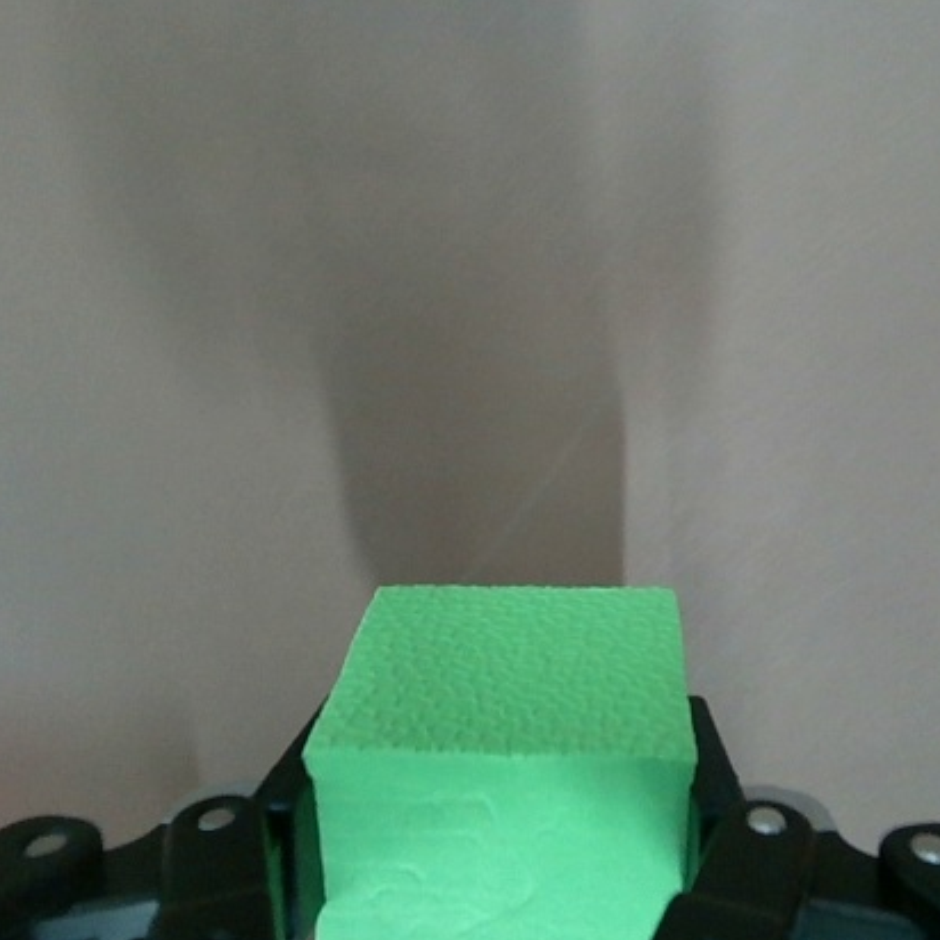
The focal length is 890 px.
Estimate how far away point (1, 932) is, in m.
0.094
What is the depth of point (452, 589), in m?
0.169
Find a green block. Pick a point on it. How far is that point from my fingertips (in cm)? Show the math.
Where the fingertips would meet: at (515, 770), depth ≈ 16.4 cm
Green block: at (500, 751), depth ≈ 12.5 cm
Forward = object depth − fingertip depth = 12.5 − 16.4 = -3.9 cm
Right of the fingertips ≈ 0.0 cm
Down from the fingertips ≈ -1.8 cm
Total distance = √(forward² + right² + down²) = √((-3.9)² + 0.0² + (-1.8)²) = 4.3 cm
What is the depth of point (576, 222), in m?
0.205
